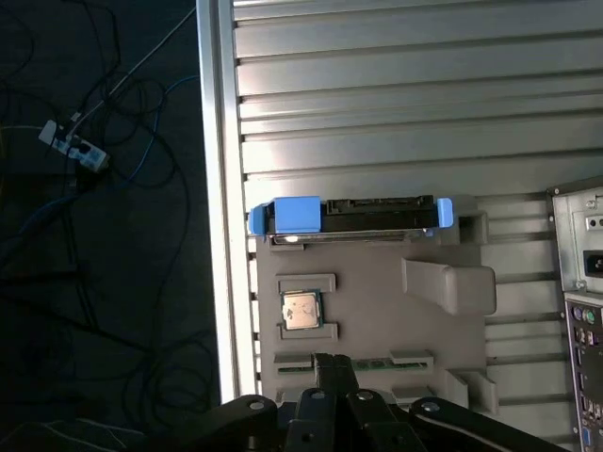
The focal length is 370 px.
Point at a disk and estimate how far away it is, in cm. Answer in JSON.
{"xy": [353, 215], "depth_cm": 21.7}
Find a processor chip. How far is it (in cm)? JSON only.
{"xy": [301, 309], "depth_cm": 35.1}
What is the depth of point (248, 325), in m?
0.371
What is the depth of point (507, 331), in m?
0.364
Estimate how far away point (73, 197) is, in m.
1.206
